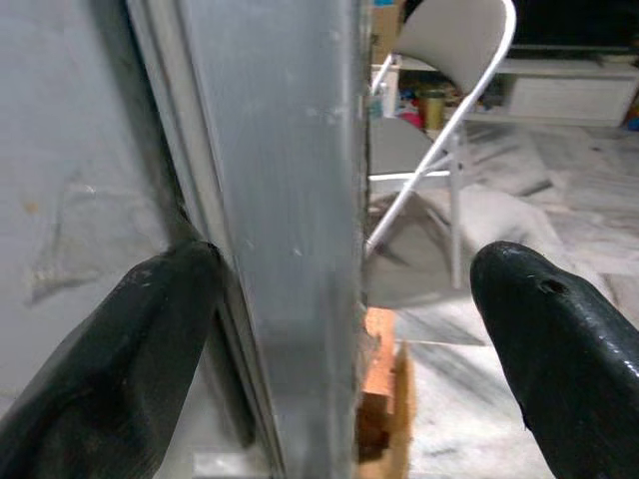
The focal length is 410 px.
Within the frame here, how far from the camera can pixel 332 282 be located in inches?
4.29

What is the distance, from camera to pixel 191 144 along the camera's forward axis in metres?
0.082

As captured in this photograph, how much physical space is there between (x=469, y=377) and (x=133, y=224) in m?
0.937

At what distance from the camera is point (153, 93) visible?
80mm

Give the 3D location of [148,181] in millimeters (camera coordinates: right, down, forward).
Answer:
(-38, -13, 89)

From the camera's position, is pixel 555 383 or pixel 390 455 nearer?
pixel 555 383

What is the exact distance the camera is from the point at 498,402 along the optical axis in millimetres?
858

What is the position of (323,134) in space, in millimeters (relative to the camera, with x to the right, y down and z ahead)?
(0, -21, 81)

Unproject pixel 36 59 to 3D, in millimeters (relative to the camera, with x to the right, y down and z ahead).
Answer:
(-49, -31, 69)

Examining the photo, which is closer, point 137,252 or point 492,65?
point 137,252

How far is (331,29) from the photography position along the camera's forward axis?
0.070 m

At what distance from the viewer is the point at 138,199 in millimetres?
90

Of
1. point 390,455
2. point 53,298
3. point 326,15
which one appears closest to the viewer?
point 326,15

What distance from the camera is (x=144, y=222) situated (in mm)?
93

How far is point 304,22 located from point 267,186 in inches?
1.24

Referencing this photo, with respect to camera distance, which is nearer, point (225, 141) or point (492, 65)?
point (225, 141)

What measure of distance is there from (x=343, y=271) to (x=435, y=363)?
0.893 metres

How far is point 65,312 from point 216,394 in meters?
0.058

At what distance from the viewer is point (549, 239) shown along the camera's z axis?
3.959 feet

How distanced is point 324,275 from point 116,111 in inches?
2.38

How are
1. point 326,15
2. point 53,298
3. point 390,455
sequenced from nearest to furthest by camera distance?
point 326,15
point 53,298
point 390,455

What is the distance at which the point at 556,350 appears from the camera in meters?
0.068

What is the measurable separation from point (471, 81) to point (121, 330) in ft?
2.878
